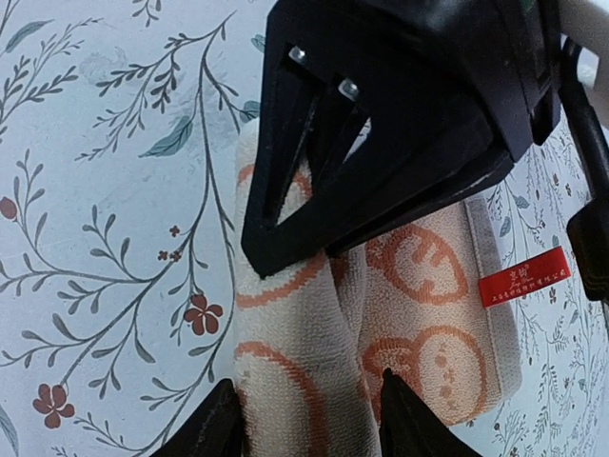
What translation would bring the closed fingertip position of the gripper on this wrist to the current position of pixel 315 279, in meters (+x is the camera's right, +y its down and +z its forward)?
(0.001, -0.037, 0.000)

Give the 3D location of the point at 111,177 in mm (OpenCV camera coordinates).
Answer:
(-76, -19, 110)

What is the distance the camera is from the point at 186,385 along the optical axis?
108 millimetres

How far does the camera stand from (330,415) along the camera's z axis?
8.1 cm

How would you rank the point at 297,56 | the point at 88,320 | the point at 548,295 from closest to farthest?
the point at 297,56
the point at 88,320
the point at 548,295

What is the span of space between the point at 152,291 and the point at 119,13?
137 millimetres

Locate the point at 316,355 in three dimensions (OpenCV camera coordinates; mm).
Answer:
(3, 36, 86)

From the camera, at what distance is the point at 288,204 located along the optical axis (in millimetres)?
99

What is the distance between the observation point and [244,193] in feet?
0.394

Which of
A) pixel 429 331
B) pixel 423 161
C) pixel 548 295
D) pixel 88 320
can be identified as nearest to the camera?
pixel 423 161

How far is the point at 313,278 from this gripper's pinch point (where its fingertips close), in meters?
0.037

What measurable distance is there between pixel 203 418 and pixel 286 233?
0.177ft

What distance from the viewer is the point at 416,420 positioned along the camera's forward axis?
0.213ft

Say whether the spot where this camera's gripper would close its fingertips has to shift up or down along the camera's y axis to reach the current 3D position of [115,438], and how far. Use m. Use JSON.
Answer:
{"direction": "down", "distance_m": 0.029}

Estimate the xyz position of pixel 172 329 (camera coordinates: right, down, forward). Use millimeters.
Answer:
(-50, 39, 111)

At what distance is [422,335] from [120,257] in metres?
0.129

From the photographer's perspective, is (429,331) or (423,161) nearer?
(423,161)

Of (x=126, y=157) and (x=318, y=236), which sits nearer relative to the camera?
(x=318, y=236)

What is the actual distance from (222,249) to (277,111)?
0.061 meters

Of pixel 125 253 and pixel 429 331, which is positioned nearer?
pixel 125 253

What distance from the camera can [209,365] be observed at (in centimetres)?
11.4

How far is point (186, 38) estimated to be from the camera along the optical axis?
0.133 m

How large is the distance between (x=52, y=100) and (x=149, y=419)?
5.39 inches

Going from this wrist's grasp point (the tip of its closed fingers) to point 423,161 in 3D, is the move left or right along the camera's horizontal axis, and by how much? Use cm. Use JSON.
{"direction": "right", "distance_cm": 2.0}

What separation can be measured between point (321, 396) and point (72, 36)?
0.597 ft

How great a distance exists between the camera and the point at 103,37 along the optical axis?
11.5 centimetres

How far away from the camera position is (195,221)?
122mm
